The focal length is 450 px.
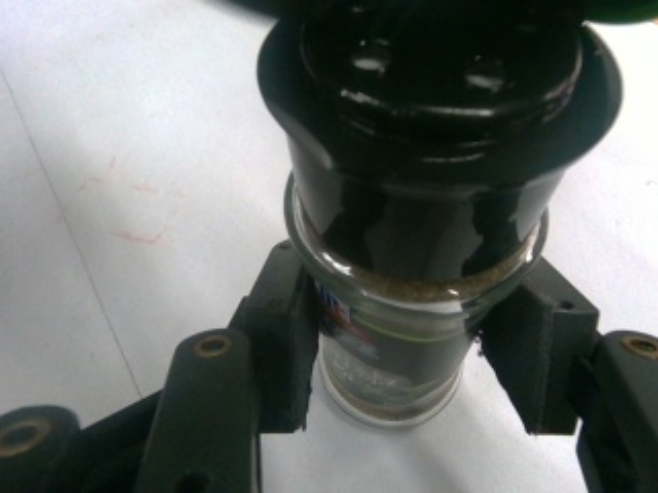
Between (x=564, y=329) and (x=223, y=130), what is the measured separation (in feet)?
0.55

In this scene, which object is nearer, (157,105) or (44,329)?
(44,329)

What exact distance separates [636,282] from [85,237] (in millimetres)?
195

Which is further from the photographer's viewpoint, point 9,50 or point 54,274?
point 9,50

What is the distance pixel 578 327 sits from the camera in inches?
2.65

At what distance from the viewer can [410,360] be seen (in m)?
0.07

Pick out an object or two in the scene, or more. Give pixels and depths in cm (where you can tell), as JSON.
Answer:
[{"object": "small glass spice jar", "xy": [389, 372]}, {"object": "black shaker cap", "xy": [426, 155], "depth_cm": 4.2}]

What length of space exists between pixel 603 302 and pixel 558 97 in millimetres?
125

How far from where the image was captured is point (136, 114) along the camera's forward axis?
0.680 ft

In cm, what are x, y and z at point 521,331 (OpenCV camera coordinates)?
(3.4, 1.5, 7.7)

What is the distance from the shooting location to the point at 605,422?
0.06m

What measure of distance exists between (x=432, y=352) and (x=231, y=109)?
0.17 meters

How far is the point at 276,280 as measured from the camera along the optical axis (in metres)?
0.08

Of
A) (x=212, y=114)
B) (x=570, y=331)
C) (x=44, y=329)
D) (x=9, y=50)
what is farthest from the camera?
(x=9, y=50)

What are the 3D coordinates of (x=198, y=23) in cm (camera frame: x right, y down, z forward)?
(-7.1, -12.2, 24.9)

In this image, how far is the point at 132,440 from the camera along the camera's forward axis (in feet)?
0.20

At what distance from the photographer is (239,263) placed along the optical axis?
159 mm

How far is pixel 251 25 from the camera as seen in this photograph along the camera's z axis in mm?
245
